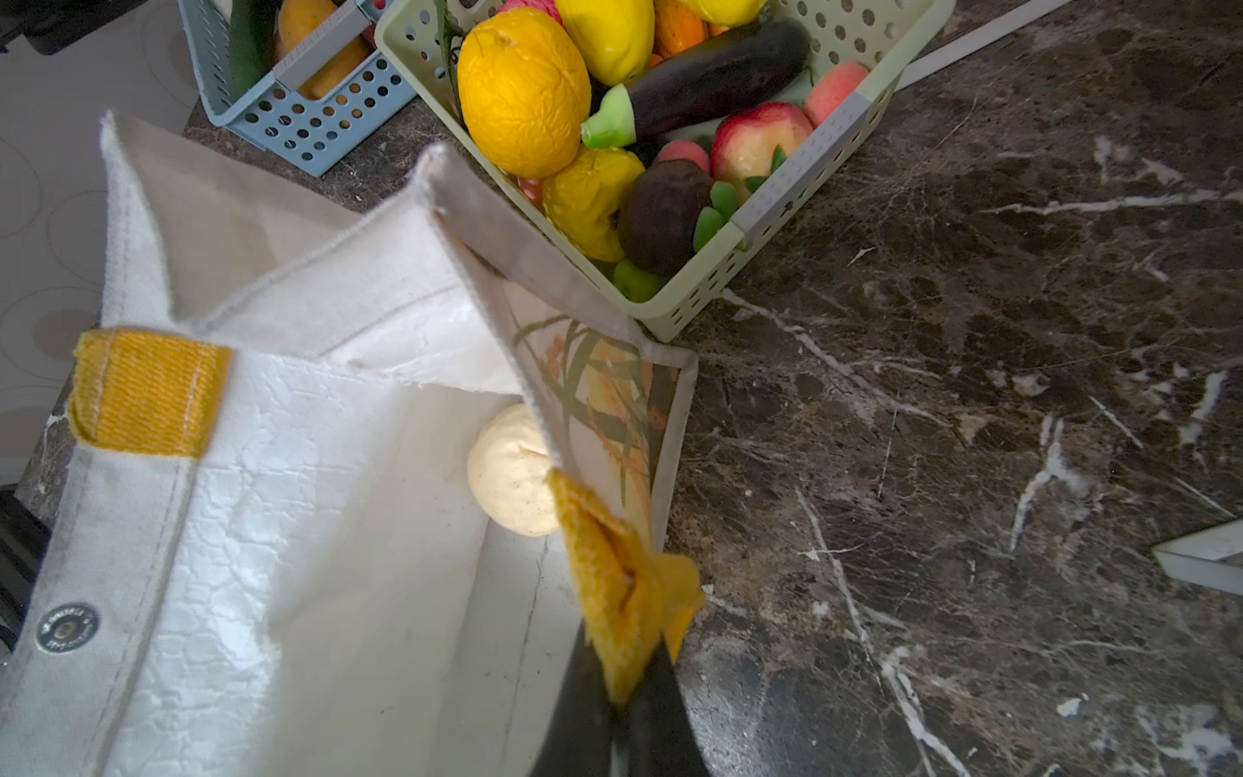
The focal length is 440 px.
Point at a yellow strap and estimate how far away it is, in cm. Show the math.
Location: (149, 381)
Opposite edges: (136, 452), (156, 334)
Span in the image = √((156 - 136)² + (452 - 334)²) = 120 px
Physical span ≈ 3.4 cm
Distance = focal length · physical span / span in the image = 440 · 3.4 / 120 = 12.5 cm
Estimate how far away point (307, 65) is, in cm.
32.4
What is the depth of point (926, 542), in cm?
23.6
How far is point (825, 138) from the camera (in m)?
0.205
